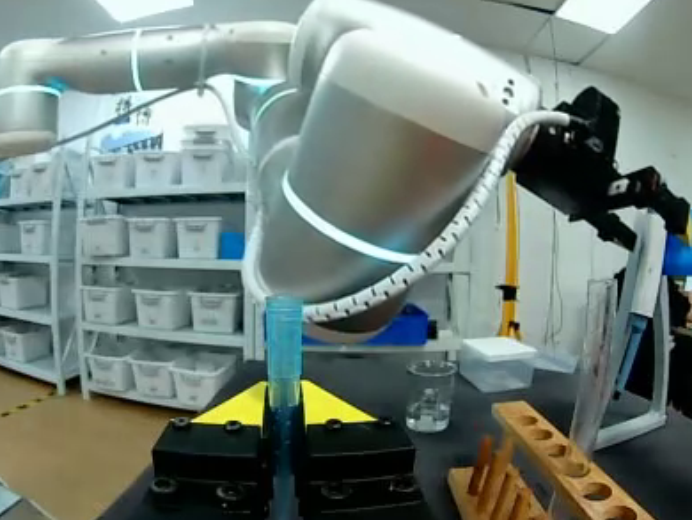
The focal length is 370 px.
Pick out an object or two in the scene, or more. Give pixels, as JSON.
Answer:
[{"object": "rack", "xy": [545, 517]}, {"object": "test tube", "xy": [283, 338]}]

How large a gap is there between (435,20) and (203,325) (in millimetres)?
2548

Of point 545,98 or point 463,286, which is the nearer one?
point 463,286

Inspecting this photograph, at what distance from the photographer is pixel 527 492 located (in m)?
0.185

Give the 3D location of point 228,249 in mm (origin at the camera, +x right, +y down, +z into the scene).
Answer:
(-648, -59, 1996)

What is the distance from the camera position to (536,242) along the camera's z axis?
2.458 m

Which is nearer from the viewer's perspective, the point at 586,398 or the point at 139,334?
the point at 586,398

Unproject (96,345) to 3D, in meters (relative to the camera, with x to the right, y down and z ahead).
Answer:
(-1.671, 0.603, 2.095)

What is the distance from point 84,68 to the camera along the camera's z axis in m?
0.376

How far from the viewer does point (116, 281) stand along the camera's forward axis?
239.2 centimetres

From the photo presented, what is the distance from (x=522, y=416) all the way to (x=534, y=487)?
0.094 meters

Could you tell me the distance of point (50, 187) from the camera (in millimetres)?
1912

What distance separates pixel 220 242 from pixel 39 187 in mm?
1455

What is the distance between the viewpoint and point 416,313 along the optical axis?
202.0 cm

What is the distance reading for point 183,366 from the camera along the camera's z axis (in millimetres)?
1972

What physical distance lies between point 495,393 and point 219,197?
2.034 meters

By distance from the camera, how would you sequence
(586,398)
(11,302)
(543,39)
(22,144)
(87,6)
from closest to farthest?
(586,398) → (22,144) → (87,6) → (11,302) → (543,39)

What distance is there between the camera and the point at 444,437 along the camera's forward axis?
42.1 cm
